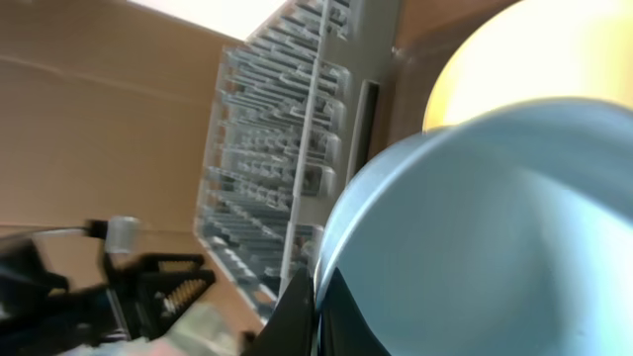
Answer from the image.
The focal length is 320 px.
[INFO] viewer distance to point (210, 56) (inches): 36
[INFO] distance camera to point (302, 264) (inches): 15
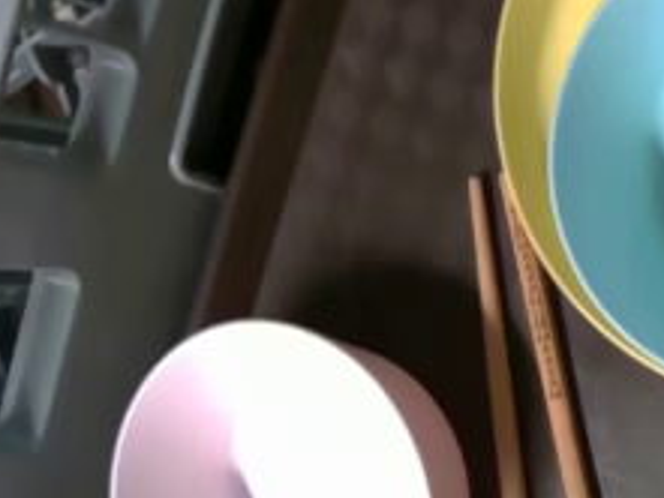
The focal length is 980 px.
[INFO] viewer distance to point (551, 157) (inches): 10
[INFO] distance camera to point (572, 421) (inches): 11
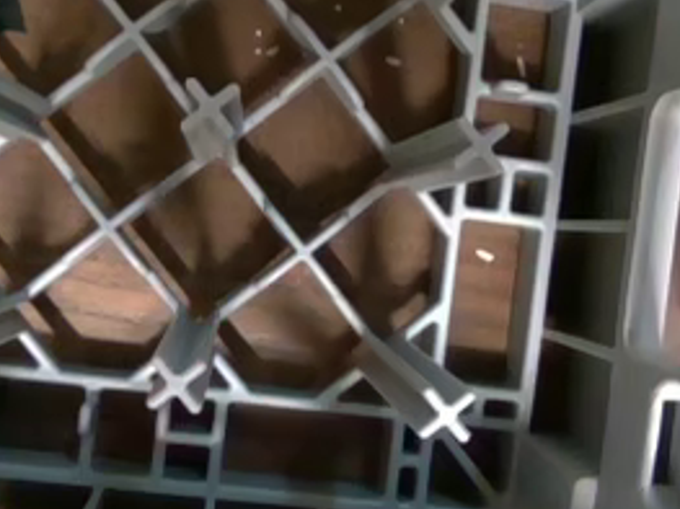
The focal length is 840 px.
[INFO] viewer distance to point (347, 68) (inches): 10
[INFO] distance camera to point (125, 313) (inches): 10
